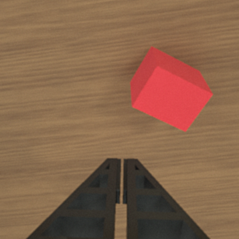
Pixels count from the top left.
**Question:** Depth-wise, which is further back, the block at (168,89) or point (43,116)?
**Answer:** Point (43,116).

**Question:** What is the distance between the camera and point (104,2)?
**Answer:** 22.8 cm.

**Question:** What's the distance to point (138,81) from the camera position?
**Answer:** 23.4 cm.

**Question:** Looking at this photo, what's the depth of point (216,83)?
**Answer:** 26.0 cm.

**Question:** how far past point (173,66) is point (205,167), depth-wise
**Answer:** 7.5 cm.

**Question:** Can you tell how far point (238,232) is from the camera?
**Answer:** 34.5 cm.

**Question:** Distance from point (173,66) to the block at (168,89)?
**Answer:** 2.3 cm.

